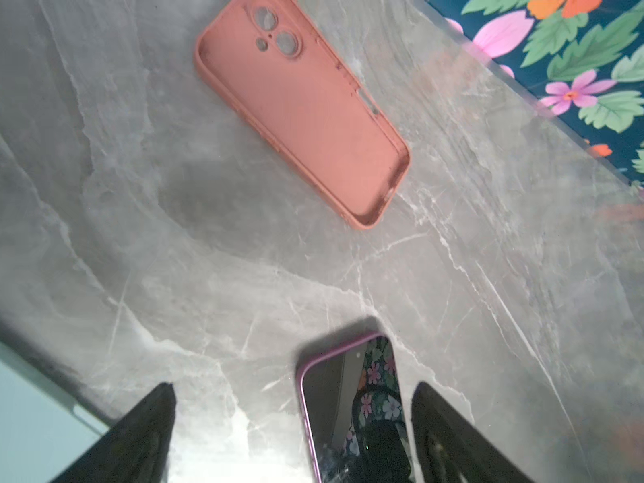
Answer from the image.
### Does the spot at pixel column 593, row 330 appear deeper in the image than the spot at pixel column 242, row 312? True or false?
true

### Give me the range from the camera to the spot at pixel column 75, row 102. Answer in a sentence.
I'd estimate 120 millimetres.

### Q: distance between the spot at pixel column 522, row 467 and the spot at pixel column 141, row 357? Answer in a sentence.
I get 349 millimetres.

### Which one's further back, the spot at pixel column 522, row 467 or the spot at pixel column 7, row 228? Answer in a sentence.
The spot at pixel column 522, row 467 is further away.

### What's the distance from my viewpoint to the spot at pixel column 141, row 357? Answer in a sentence.
The spot at pixel column 141, row 357 sits about 128 millimetres away.

### Along the viewing direction, how far away is the spot at pixel column 558, row 118? Tell me briefly.
361 millimetres or so.

